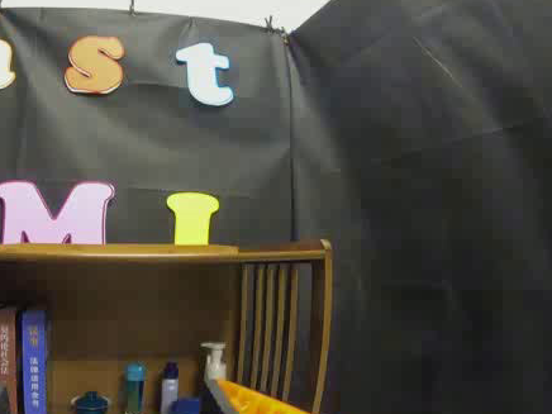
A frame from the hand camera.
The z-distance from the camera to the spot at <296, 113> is 147.4 cm.
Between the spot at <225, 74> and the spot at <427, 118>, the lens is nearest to the spot at <427, 118>.
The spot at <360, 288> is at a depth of 120.4 cm.
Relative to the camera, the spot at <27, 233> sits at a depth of 95.4 cm.
